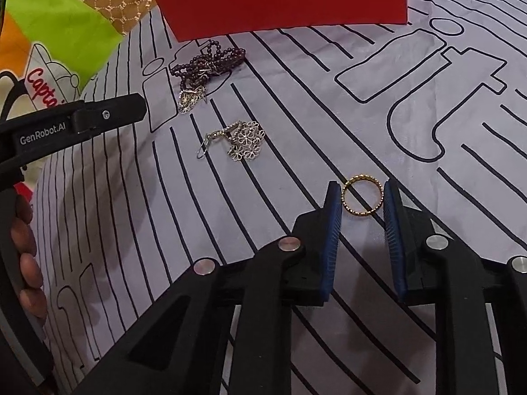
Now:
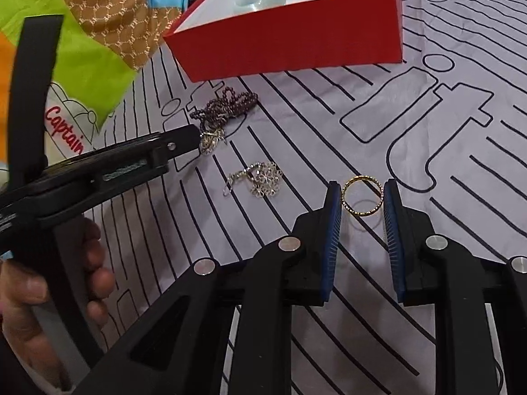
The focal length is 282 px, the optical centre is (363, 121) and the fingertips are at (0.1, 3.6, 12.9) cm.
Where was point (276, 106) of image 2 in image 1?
[265, 63]
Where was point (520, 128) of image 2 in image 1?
out of view
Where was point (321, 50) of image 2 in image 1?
[319, 7]
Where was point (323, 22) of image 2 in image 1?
out of view
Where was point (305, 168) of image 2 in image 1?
[292, 130]
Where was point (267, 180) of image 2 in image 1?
[247, 141]
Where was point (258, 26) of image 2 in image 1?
out of view
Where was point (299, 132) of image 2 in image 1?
[288, 90]
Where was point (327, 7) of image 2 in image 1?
out of view
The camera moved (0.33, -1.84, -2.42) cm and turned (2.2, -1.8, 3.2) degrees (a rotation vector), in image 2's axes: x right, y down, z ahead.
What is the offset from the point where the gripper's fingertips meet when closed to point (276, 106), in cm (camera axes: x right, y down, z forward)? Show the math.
Match in image 1: (265, 63)
Lens distortion: too large to triangulate
Depth ≈ 21.9 cm
Right of the camera ≈ -7.0 cm
Down from the camera ≈ -1.2 cm
From the fingertips = (right, down, depth) - fingertips = (-7.0, -1.2, 21.9) - (0.1, 3.6, 12.9) = (-7.1, -4.8, 9.0) cm
Would closing now pinch that exact spot? no
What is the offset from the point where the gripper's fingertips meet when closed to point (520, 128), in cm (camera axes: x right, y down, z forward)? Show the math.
Match in image 1: out of view, so can't triangulate
Depth ≈ 17.0 cm
Right of the camera ≈ 10.7 cm
Down from the camera ≈ 0.4 cm
From the fingertips = (right, down, depth) - fingertips = (10.7, 0.4, 17.0) - (0.1, 3.6, 12.9) = (10.6, -3.2, 4.1) cm
Would closing now pinch that exact spot? no
